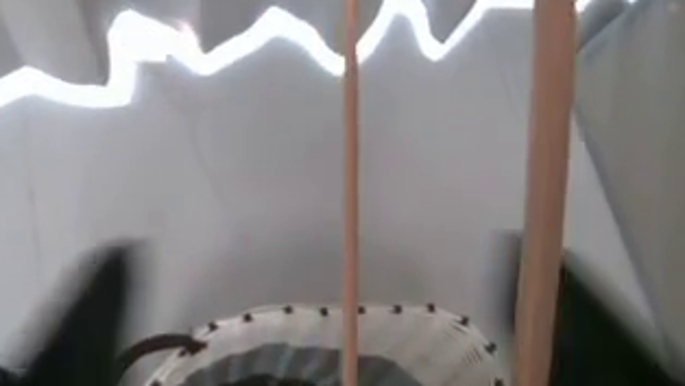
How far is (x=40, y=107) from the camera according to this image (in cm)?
109.9

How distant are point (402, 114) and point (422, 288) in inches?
11.94

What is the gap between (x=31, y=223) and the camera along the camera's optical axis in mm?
1048

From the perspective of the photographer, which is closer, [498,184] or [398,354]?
[398,354]

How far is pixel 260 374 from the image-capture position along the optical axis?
86.7 cm

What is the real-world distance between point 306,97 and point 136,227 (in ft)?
1.183

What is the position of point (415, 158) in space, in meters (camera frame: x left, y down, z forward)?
(-0.118, -0.056, 1.209)

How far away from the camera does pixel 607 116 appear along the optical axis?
4.120 ft

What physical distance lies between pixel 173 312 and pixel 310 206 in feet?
0.918

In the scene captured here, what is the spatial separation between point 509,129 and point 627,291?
333 millimetres

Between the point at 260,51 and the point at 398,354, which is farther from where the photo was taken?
the point at 260,51

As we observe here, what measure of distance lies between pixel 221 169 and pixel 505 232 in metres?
0.474

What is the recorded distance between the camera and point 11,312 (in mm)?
997

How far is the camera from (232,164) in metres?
1.146

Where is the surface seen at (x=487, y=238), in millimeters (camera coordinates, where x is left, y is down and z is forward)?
(-234, 77, 1180)

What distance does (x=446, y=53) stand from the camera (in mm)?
1283

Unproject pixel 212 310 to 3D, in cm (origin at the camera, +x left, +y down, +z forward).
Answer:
(20.1, 18.1, 105.6)

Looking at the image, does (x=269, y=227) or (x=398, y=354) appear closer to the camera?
(x=398, y=354)

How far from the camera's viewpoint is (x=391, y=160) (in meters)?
1.199

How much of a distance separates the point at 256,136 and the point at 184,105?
0.129 m

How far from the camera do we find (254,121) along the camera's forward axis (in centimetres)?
117.6
